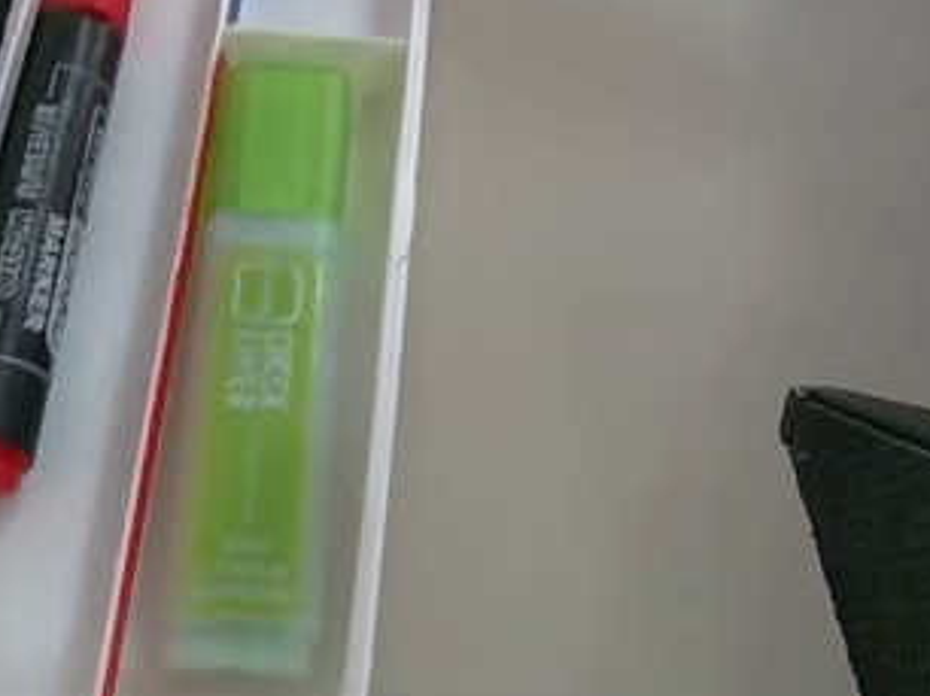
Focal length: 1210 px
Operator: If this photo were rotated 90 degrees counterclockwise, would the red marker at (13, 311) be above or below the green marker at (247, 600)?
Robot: below
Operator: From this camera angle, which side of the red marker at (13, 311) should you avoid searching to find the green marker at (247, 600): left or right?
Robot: left
